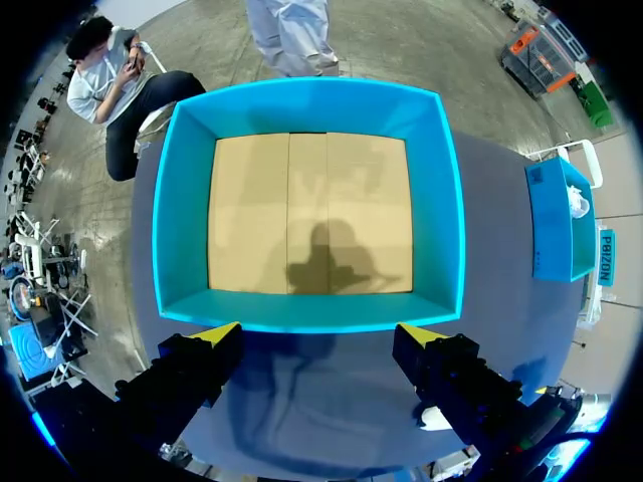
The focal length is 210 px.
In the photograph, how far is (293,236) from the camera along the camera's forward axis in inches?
13.36

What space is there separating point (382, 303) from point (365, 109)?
0.28 metres

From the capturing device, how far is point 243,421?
34.1 centimetres

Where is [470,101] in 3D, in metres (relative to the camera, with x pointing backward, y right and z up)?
(-1.127, 1.270, 1.214)

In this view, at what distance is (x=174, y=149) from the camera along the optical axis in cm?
21.9

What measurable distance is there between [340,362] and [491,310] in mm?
357

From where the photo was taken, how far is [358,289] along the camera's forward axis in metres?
0.34

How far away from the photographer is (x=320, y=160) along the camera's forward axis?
33.9cm

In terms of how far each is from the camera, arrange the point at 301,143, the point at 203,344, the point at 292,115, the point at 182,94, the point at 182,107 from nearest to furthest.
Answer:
the point at 203,344, the point at 182,107, the point at 292,115, the point at 301,143, the point at 182,94

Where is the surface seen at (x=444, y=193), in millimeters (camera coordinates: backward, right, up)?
(-232, 159, 67)

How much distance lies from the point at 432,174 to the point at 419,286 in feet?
0.58

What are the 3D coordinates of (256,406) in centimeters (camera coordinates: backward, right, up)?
(-34.2, -13.4, -34.0)

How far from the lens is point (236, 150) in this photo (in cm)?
33.7

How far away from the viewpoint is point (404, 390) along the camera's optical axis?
34.4cm

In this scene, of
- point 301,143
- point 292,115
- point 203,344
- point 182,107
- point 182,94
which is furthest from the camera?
point 182,94

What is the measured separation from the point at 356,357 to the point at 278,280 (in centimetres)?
19.8

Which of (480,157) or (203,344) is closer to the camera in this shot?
(203,344)

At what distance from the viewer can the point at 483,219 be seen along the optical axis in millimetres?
345

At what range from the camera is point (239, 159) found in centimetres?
33.7

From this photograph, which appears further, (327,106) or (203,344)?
(327,106)

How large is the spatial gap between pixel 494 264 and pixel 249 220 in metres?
0.51

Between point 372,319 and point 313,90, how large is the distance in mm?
295

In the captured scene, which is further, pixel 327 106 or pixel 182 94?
pixel 182 94
